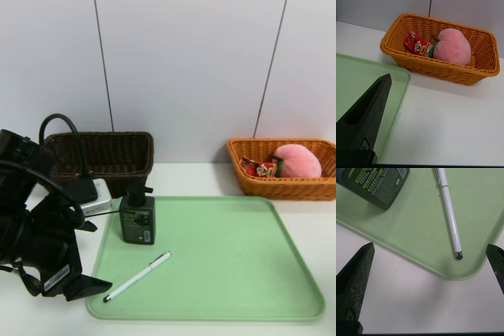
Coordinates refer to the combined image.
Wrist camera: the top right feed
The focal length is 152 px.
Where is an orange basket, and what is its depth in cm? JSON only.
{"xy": [448, 72], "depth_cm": 37.9}
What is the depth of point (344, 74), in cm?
38.7
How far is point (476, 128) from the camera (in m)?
0.349
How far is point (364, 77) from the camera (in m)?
0.390
